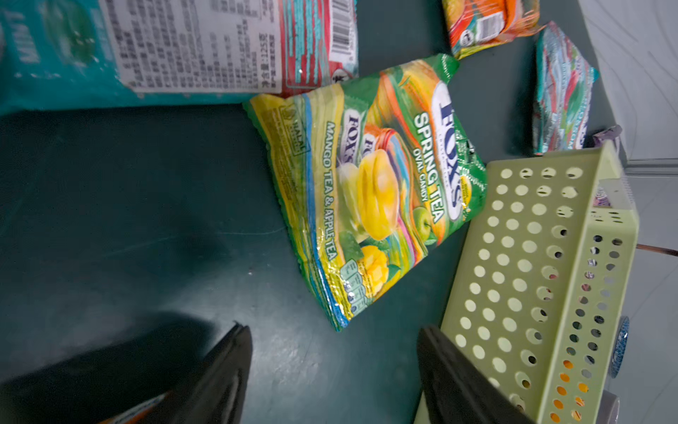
### If image x increased to the left instead, would the x of the Spring Tea packet located at column 380, row 177 minus the x of the teal packet located at column 88, row 53 be positive or negative?
negative

### Which of the teal packet located at column 88, row 53 or the Spring Tea packet located at column 380, row 177 would come nearer the other if slid leftward in the camera's view?
the Spring Tea packet

